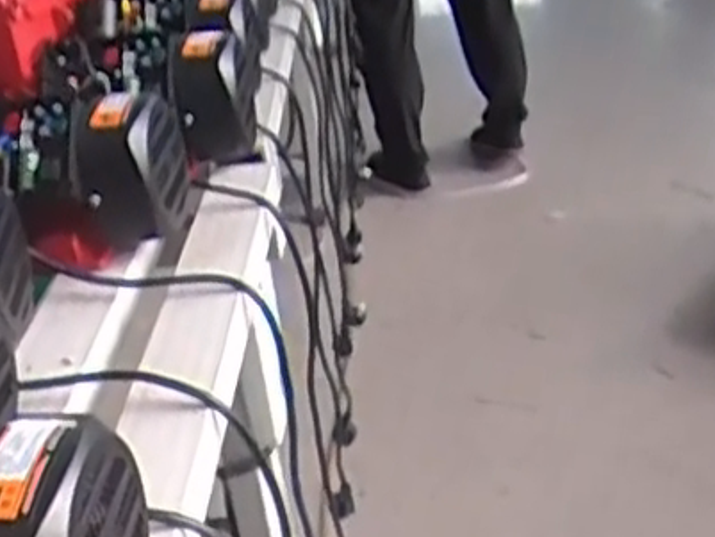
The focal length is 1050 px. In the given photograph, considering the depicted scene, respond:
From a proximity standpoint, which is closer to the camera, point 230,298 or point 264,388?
point 230,298

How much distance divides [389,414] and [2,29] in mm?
1029

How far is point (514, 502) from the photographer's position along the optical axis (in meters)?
1.54

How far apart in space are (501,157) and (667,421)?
961 millimetres

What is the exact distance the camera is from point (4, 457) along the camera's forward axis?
483 mm

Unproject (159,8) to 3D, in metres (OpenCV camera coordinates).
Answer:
(-0.214, -0.281, 1.128)

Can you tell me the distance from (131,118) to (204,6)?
329 mm

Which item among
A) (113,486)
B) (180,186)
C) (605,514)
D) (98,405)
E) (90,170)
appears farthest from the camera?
(605,514)

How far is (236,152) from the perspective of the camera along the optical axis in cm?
100.7

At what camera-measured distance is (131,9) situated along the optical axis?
3.663ft

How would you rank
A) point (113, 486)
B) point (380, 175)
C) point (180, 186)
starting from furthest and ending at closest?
point (380, 175)
point (180, 186)
point (113, 486)

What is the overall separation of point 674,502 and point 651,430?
0.11 meters

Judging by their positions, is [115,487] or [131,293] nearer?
[115,487]

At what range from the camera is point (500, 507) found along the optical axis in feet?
5.18

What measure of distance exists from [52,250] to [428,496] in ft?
2.89

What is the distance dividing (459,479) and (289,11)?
29.45 inches

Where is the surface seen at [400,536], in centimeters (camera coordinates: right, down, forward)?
(6.0, 38.0, 151.3)

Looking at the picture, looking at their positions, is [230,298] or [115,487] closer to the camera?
[115,487]

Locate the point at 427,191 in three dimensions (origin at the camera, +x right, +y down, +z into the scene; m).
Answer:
(0.153, -0.169, 2.325)

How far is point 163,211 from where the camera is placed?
0.86m

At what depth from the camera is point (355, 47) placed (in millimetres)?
2442

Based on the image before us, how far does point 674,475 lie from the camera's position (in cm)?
155.5

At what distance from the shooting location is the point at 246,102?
1045 millimetres
